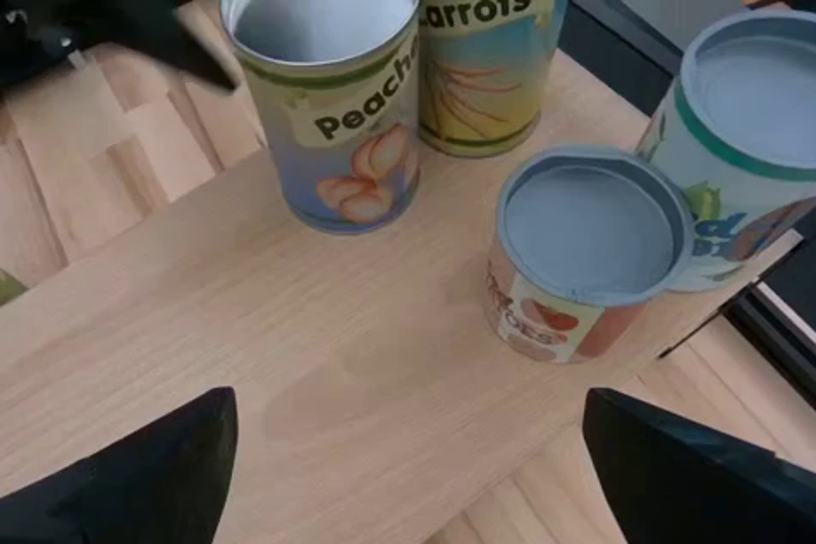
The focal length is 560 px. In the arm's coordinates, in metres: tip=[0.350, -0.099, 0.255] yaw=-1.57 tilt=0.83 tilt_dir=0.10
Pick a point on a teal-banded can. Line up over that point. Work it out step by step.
Teal-banded can: at (767, 138)
Going straight down, the gripper lands at: (426, 497)
Offset right in the image: about 0.113 m
Offset up in the image: about 0.096 m
Image right, in the arm's axes = (cos(yaw), sin(yaw)) = (cos(-1.57), sin(-1.57)) = (0.001, -1.000)
Image up, in the arm's axes = (-sin(yaw), cos(yaw)) = (1.000, 0.001)
Move = offset right * image right + offset up * image up = 0.113 * (0.001, -1.000) + 0.096 * (1.000, 0.001) = (0.096, -0.113) m
New position = tip + move = (0.350, -0.099) + (0.096, -0.113) = (0.446, -0.212) m
Length of the move = sqrt(0.096^2 + (-0.113)^2) = 0.148 m
Lined up before moving (within 0.02 m)? 0.148 >= 0.02, so no
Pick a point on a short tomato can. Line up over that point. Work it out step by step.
Short tomato can: at (578, 258)
Going straight down, the gripper lands at: (426, 497)
Offset right in the image: about 0.057 m
Offset up in the image: about 0.072 m
Image right, in the arm's axes = (cos(yaw), sin(yaw)) = (cos(-1.57), sin(-1.57)) = (0.001, -1.000)
Image up, in the arm's axes = (-sin(yaw), cos(yaw)) = (1.000, 0.001)
Move = offset right * image right + offset up * image up = 0.057 * (0.001, -1.000) + 0.072 * (1.000, 0.001) = (0.072, -0.057) m
New position = tip + move = (0.350, -0.099) + (0.072, -0.057) = (0.422, -0.156) m
Length of the move = sqrt(0.072^2 + (-0.057)^2) = 0.092 m
Lined up before moving (within 0.02 m)? 0.092 >= 0.02, so no
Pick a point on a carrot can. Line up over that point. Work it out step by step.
Carrot can: at (485, 69)
Going straight down, the gripper lands at: (426, 497)
Offset right in the image: about 0.032 m
Offset up in the image: about 0.160 m
Image right, in the arm's axes = (cos(yaw), sin(yaw)) = (cos(-1.57), sin(-1.57)) = (0.001, -1.000)
Image up, in the arm's axes = (-sin(yaw), cos(yaw)) = (1.000, 0.001)
Move = offset right * image right + offset up * image up = 0.032 * (0.001, -1.000) + 0.160 * (1.000, 0.001) = (0.160, -0.032) m
New position = tip + move = (0.350, -0.099) + (0.160, -0.032) = (0.510, -0.131) m
Length of the move = sqrt(0.160^2 + (-0.032)^2) = 0.163 m
Lined up before moving (within 0.02 m)? 0.163 >= 0.02, so no
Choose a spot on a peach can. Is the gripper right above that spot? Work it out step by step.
Peach can: at (328, 114)
Going straight down, the gripper lands at: (426, 497)
Offset right in the image: about -0.027 m
Offset up in the image: about 0.113 m
Image right, in the arm's axes = (cos(yaw), sin(yaw)) = (cos(-1.57), sin(-1.57)) = (0.001, -1.000)
Image up, in the arm's axes = (-sin(yaw), cos(yaw)) = (1.000, 0.001)
Move = offset right * image right + offset up * image up = -0.027 * (0.001, -1.000) + 0.113 * (1.000, 0.001) = (0.113, 0.027) m
New position = tip + move = (0.350, -0.099) + (0.113, 0.027) = (0.463, -0.072) m
Length of the move = sqrt(0.113^2 + 0.027^2) = 0.116 m
Lined up (within 0.02 m)? 0.116 >= 0.02, so no
